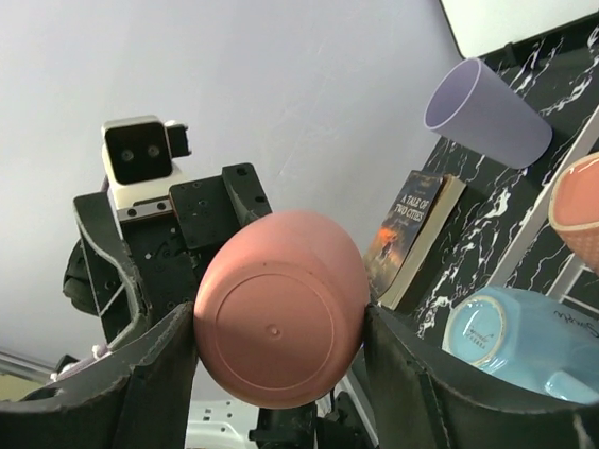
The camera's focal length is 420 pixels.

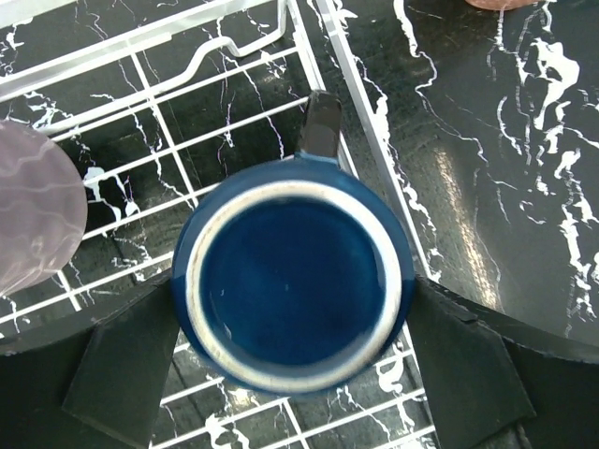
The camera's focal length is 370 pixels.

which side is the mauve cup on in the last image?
Left.

